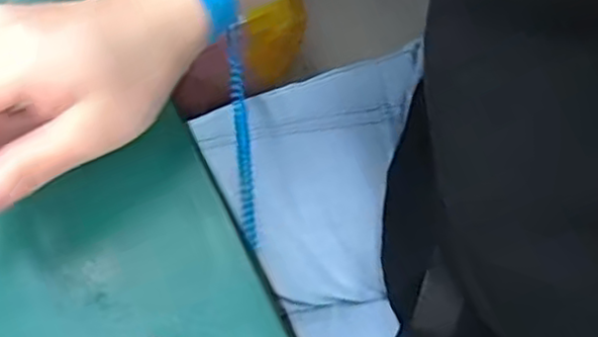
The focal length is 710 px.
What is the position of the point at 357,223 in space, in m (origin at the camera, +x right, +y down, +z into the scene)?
(0.041, 0.039, 0.516)

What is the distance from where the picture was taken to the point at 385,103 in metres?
0.536

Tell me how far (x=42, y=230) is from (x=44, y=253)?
12mm

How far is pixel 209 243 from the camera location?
13.60 inches

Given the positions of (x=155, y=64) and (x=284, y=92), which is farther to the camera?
(x=284, y=92)

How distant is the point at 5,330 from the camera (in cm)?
31.6

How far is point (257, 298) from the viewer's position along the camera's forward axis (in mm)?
339

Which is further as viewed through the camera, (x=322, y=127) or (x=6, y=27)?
(x=322, y=127)

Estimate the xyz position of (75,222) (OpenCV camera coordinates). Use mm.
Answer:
(-110, 26, 336)

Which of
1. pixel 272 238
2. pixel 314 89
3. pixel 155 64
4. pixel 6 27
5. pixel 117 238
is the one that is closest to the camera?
pixel 6 27

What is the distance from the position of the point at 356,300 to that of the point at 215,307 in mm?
220

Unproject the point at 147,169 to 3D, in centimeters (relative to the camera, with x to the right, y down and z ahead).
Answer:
(-7.6, 0.0, 34.9)

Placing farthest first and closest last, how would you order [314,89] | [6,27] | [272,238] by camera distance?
1. [314,89]
2. [272,238]
3. [6,27]

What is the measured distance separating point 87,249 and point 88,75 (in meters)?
0.102

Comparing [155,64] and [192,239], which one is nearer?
[155,64]

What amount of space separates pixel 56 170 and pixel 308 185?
26.8cm

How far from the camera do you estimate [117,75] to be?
27.6 cm

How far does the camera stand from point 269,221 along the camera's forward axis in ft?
1.679

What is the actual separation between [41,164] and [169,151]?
0.314ft

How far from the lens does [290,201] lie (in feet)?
1.690

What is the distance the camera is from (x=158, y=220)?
344mm

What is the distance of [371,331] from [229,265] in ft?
0.664

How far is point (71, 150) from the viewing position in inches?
10.62
